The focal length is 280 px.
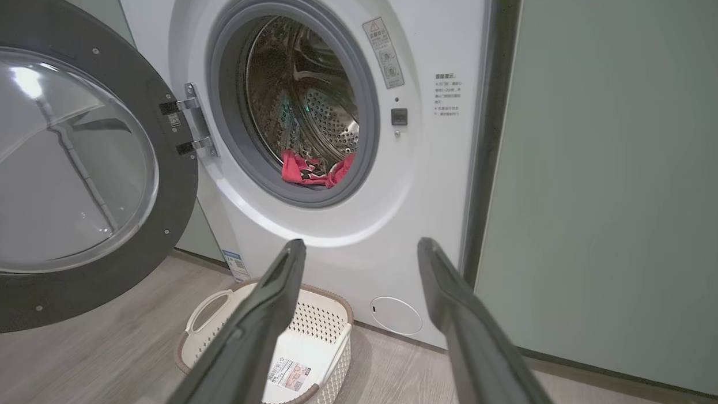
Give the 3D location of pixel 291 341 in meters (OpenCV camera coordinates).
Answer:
(-0.162, 0.334, 0.650)

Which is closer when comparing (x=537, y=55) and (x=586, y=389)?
(x=537, y=55)

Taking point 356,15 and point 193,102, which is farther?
point 193,102

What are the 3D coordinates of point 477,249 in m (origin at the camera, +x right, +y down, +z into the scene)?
(0.191, 0.076, 0.448)

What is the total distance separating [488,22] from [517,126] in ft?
0.39

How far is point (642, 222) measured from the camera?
1.103ft

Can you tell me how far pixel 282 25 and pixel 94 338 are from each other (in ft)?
3.07

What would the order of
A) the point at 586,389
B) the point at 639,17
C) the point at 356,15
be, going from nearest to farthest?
the point at 639,17
the point at 356,15
the point at 586,389

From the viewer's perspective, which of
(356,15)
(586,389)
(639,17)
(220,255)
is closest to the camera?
(639,17)

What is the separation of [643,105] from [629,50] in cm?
5.9

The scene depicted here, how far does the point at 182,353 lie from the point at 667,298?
77.3 cm

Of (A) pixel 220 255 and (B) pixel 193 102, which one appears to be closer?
(B) pixel 193 102

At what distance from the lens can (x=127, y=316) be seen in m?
0.80

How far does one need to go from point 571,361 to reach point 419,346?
29.0cm

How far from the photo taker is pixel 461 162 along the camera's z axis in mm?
384

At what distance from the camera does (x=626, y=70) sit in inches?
11.19

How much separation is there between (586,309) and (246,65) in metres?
0.72

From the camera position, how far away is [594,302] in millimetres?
406

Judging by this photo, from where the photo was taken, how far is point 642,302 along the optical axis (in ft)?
1.24

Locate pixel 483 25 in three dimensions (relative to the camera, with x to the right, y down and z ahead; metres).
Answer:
(0.133, -0.188, 0.311)

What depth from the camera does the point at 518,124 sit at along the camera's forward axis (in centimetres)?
34.9

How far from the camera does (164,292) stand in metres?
0.88

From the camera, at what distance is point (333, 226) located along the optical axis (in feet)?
1.86
